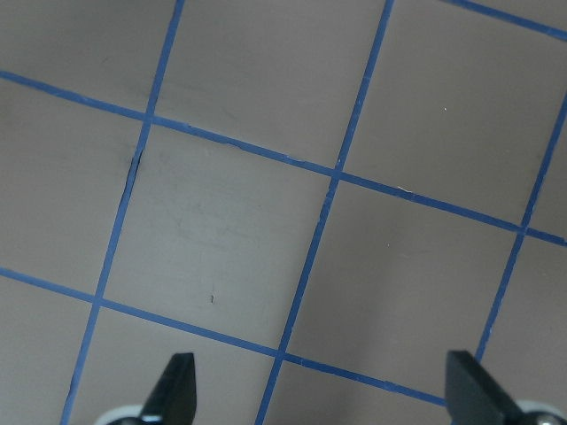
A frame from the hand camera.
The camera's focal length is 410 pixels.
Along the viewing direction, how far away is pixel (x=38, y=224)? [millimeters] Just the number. 510
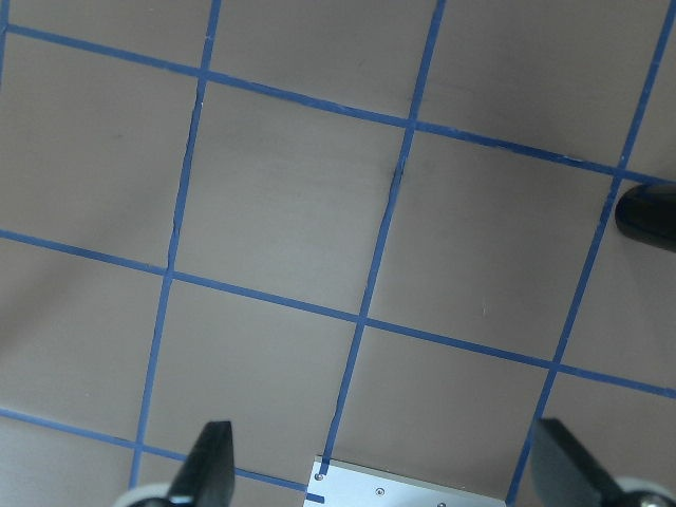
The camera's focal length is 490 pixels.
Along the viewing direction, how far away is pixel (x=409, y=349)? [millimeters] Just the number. 597
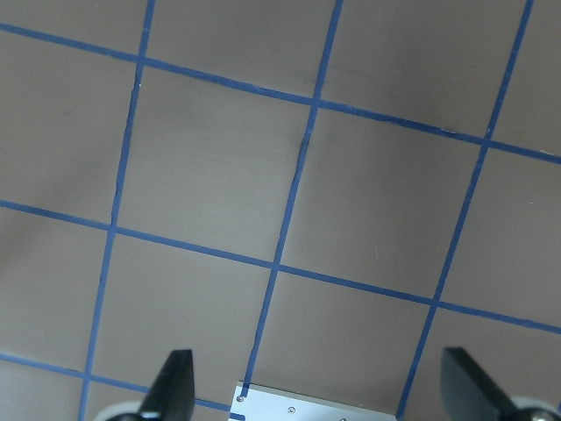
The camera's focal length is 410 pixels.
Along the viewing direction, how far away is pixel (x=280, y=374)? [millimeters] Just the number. 617
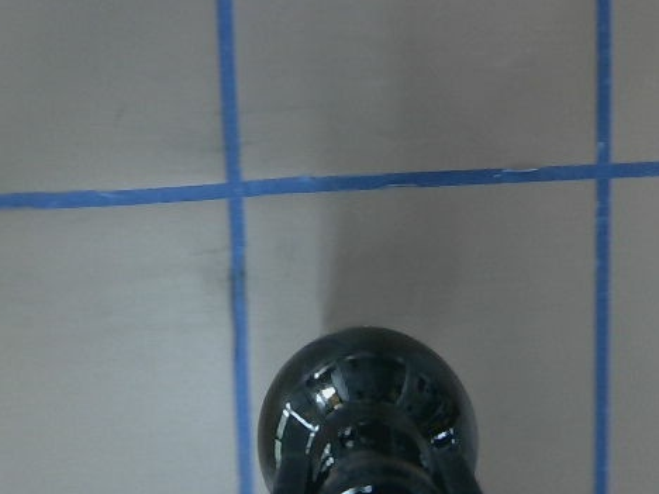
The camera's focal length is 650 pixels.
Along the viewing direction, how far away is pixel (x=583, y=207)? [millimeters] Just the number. 433
